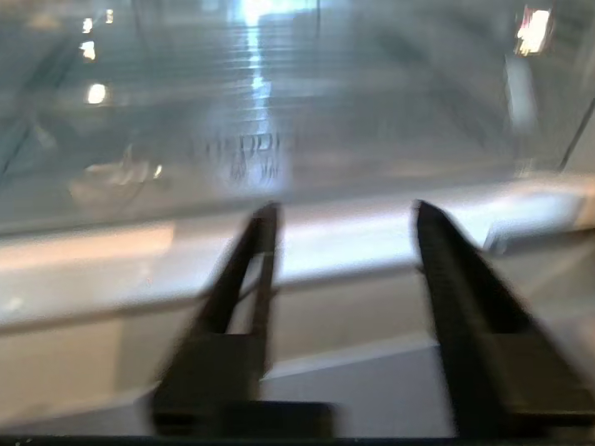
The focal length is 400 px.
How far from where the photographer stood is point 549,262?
0.293m

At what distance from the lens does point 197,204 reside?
25.2 cm

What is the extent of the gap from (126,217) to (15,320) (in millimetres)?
100

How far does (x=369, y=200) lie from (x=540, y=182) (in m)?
0.132

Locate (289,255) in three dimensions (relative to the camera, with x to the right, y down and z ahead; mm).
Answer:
(-5, 21, 270)

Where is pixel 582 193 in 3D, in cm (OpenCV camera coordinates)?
(21.3, -2.2, 29.3)

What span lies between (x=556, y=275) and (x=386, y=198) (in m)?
0.140

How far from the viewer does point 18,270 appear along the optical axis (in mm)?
242

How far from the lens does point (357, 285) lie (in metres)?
0.282

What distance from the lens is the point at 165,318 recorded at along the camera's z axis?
0.862ft

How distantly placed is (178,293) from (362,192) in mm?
139

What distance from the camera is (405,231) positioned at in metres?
0.279

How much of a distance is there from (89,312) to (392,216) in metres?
0.208

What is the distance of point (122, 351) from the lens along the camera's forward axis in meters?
0.246

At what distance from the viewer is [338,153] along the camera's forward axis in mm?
252

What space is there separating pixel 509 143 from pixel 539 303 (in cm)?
11.1

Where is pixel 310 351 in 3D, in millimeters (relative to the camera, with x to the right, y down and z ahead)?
(8, 77, 245)

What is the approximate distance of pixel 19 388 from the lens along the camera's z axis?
23.0cm
